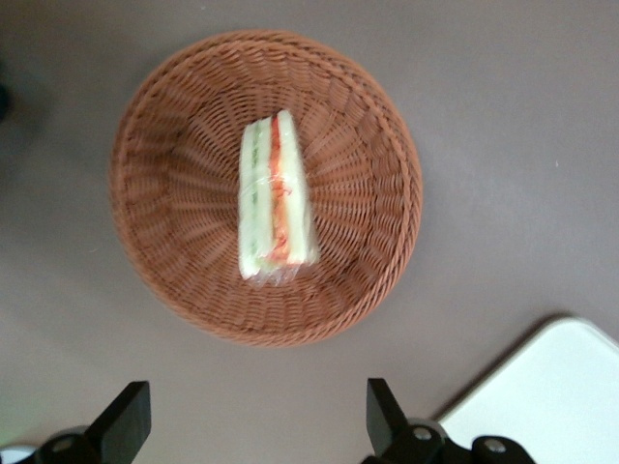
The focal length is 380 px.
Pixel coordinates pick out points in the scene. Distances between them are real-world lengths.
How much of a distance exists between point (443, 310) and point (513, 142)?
18.6 centimetres

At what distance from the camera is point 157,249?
38.7cm

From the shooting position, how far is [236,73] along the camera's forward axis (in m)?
0.34

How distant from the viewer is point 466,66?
340 mm

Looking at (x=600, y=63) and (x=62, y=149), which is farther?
(x=62, y=149)

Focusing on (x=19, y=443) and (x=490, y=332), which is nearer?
(x=490, y=332)

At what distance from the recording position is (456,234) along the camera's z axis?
38.5 cm

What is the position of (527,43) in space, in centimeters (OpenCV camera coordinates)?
(19.1, -17.2, 33.1)

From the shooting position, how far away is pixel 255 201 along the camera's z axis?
297 millimetres

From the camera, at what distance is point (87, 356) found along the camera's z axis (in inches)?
18.66

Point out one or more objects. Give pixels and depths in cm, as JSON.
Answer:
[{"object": "sandwich", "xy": [276, 198], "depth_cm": 29.3}, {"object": "basket", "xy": [373, 272], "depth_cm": 36.1}, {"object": "tray", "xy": [550, 395], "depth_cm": 42.3}]

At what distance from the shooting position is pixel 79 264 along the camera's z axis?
0.44 m

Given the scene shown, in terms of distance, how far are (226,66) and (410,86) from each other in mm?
168

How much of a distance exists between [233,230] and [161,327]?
16.4cm

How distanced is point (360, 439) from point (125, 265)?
0.36m

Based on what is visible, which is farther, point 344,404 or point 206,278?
point 344,404

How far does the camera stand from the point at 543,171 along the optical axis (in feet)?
1.18

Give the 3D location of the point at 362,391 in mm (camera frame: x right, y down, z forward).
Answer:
(60, 187, 451)
